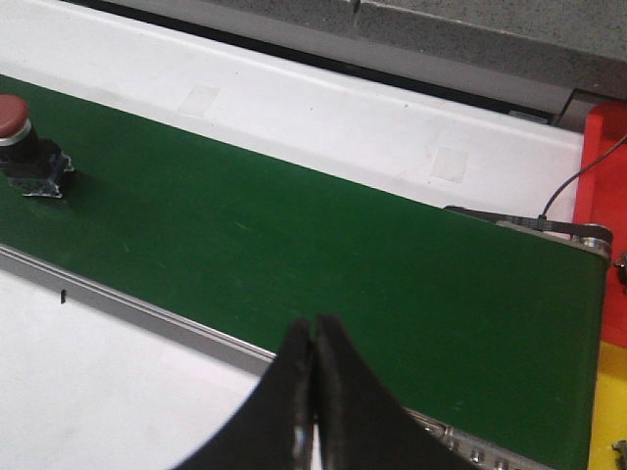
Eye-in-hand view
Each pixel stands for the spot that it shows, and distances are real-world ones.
Measure how far the point at <128, 146> and the point at <265, 339> are from each other.
Around 208 mm
Measure how far the point at <120, 376> and the point at <556, 275> are from each other.
Around 322 mm
Measure how far the point at <461, 42> and the point at <485, 157> are from each other.
Around 111 mm
What's the depth of the point at <480, 303> in this frame?
Around 317 mm
